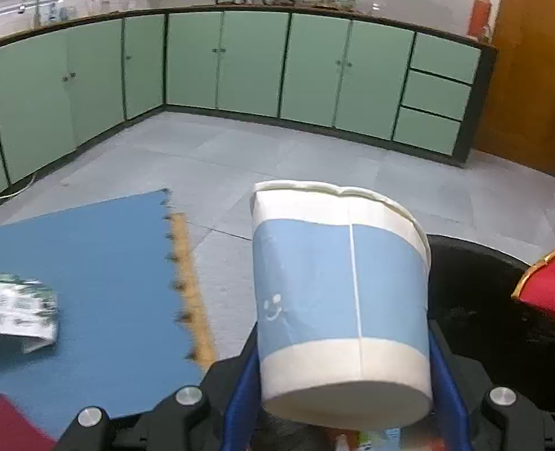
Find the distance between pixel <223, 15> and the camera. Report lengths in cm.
198.8 cm
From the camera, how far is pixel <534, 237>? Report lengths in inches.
52.0 in
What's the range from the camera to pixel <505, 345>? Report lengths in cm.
31.9 cm
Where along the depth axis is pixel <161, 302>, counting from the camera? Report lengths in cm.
27.5 cm
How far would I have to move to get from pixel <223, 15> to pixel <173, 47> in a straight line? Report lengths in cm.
46.2 cm
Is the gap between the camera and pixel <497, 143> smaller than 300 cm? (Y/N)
Y
